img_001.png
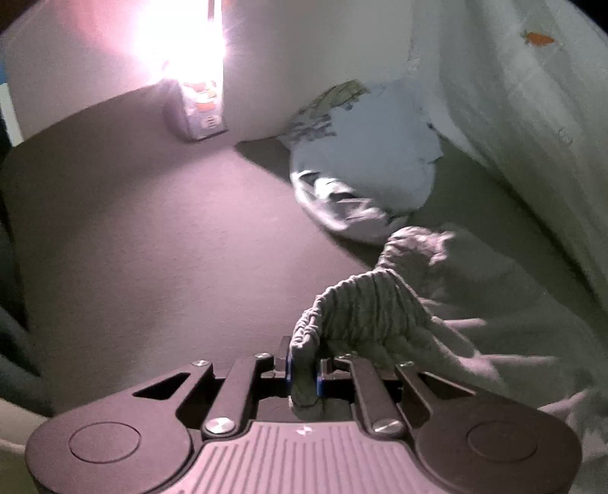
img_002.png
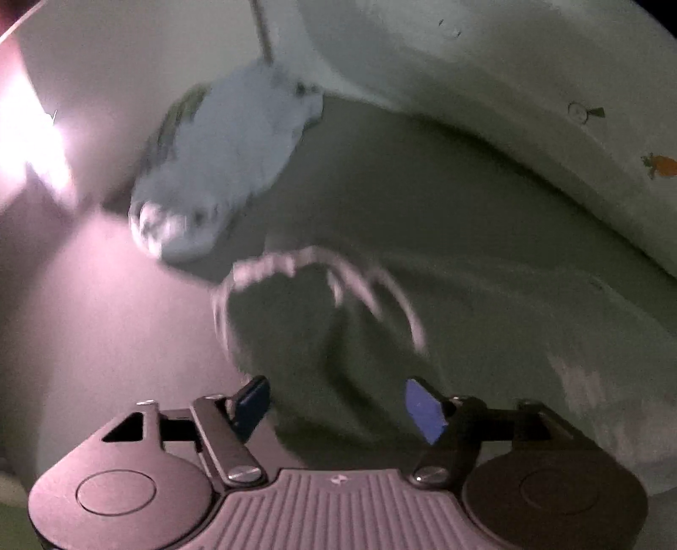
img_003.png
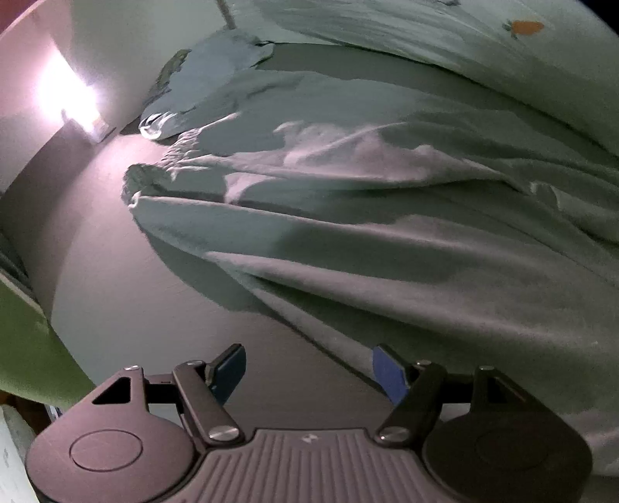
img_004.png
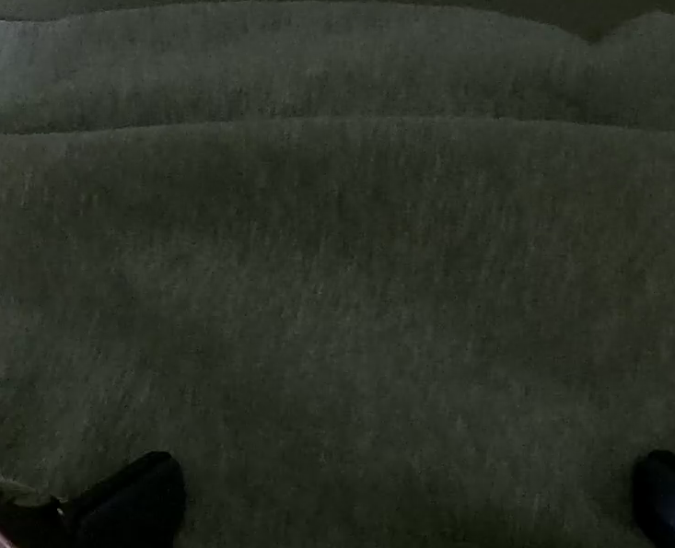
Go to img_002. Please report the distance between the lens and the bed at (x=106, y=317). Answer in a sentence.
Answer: The image puts the bed at (x=106, y=317) at a depth of 27.4cm.
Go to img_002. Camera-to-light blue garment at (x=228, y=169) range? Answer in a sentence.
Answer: The depth of the light blue garment at (x=228, y=169) is 36.5cm.
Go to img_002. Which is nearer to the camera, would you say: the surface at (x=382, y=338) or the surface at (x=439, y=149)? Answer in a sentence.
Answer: Of the two, the surface at (x=382, y=338) and the surface at (x=439, y=149), the one nearest the camera is the surface at (x=382, y=338).
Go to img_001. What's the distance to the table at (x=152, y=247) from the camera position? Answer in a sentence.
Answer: Measured from the camera, the table at (x=152, y=247) is 25.6cm away.
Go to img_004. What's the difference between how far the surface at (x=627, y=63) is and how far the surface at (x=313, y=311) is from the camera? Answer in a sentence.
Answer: Compared with the surface at (x=313, y=311), the surface at (x=627, y=63) is farther from the lens by 3.4cm.
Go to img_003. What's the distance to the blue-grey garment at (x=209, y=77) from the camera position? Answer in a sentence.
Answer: Looking through the camera, the blue-grey garment at (x=209, y=77) is about 45.0cm away.
